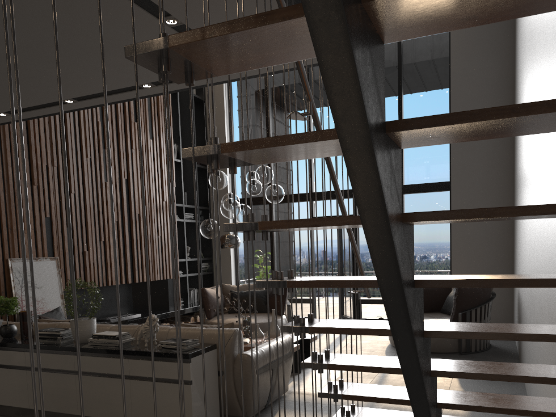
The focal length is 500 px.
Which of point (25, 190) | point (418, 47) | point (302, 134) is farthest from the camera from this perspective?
point (418, 47)

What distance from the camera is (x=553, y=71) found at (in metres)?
2.84

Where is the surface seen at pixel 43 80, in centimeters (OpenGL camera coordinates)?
(-158, 85, -356)

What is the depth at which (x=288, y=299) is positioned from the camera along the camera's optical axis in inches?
384

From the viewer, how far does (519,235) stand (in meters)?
6.24

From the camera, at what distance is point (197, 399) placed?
3611 mm

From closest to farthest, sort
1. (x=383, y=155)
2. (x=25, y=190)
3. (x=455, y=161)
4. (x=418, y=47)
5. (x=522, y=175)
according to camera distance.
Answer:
(x=25, y=190) < (x=383, y=155) < (x=522, y=175) < (x=455, y=161) < (x=418, y=47)

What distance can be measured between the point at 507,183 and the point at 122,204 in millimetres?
6115

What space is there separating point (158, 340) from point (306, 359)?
7.01 ft

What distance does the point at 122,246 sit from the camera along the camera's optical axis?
298 inches

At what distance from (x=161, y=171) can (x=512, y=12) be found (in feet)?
25.9

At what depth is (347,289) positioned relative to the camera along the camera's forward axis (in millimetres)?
9774

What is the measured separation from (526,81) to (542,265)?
2698mm

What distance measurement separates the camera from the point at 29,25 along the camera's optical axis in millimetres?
2766

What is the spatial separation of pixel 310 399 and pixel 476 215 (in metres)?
3.58

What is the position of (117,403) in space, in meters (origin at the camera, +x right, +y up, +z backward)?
(-1.30, -1.56, -3.82)

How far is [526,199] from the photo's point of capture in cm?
500

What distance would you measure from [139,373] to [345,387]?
184 centimetres

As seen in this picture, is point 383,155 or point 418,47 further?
point 418,47

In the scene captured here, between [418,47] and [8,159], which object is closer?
[8,159]

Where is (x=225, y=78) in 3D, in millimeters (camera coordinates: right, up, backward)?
(-364, 885, -3652)

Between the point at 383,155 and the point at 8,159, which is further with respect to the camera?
the point at 8,159

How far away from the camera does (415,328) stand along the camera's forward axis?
1737 millimetres
